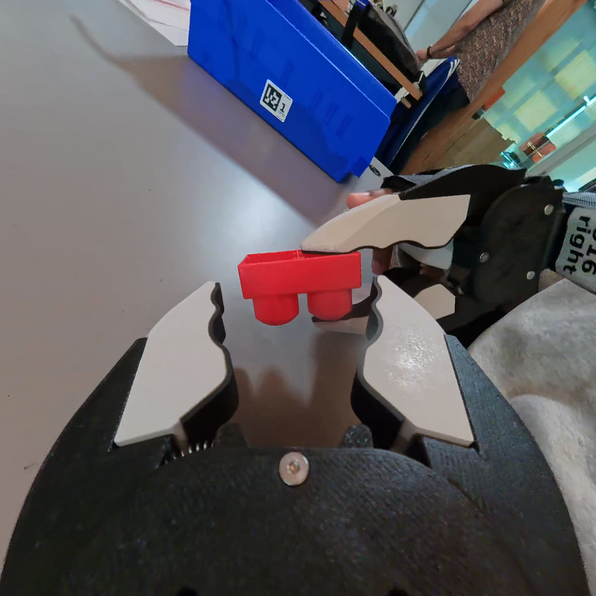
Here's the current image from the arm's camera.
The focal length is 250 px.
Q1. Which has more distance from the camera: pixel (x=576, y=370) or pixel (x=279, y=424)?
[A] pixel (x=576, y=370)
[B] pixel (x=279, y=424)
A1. A

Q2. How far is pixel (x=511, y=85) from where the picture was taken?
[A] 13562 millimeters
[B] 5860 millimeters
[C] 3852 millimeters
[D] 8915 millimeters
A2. C

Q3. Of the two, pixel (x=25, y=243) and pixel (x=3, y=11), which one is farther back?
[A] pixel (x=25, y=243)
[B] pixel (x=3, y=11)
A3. B

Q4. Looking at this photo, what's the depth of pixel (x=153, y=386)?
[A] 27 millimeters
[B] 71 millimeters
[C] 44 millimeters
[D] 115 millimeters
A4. B

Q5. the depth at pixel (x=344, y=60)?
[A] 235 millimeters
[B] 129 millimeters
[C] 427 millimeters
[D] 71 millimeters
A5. C

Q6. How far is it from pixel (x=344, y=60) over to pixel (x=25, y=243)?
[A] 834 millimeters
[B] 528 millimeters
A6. B

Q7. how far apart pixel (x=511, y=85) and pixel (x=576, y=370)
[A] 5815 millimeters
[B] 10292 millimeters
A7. A

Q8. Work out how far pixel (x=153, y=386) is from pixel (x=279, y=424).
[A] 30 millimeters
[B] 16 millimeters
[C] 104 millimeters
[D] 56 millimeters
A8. C

